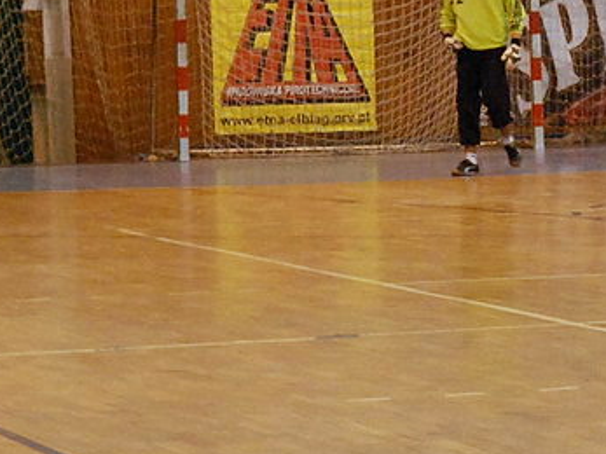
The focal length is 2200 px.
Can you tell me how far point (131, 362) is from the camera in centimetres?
934

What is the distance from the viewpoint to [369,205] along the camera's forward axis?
16751mm

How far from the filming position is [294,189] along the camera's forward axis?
1848 cm

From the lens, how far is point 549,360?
9.01m

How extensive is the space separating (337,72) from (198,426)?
16132 mm

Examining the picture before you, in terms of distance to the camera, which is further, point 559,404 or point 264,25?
point 264,25

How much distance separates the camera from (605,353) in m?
9.16

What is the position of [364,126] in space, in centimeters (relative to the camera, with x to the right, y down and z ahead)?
(66, -109, 2382)

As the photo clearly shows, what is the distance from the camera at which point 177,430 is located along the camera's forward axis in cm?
764

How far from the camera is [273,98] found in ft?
77.2

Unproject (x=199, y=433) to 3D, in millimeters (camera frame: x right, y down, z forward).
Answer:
(-350, 704, 7564)

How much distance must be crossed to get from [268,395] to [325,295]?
304 centimetres

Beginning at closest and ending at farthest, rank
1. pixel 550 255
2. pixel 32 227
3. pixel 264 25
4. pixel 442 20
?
pixel 550 255, pixel 32 227, pixel 442 20, pixel 264 25

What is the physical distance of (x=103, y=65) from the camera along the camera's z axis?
23171mm

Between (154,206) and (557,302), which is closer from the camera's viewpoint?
(557,302)

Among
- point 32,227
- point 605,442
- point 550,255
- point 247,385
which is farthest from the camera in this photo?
point 32,227

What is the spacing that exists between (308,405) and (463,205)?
28.2 ft

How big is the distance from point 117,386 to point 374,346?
138cm

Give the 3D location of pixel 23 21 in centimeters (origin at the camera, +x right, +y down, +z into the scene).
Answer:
(-302, -222, 2399)

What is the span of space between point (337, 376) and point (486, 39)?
36.7 feet

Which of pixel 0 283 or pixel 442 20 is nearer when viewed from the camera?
pixel 0 283

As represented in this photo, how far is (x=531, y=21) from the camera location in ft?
73.3

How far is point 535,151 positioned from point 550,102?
6.03 ft
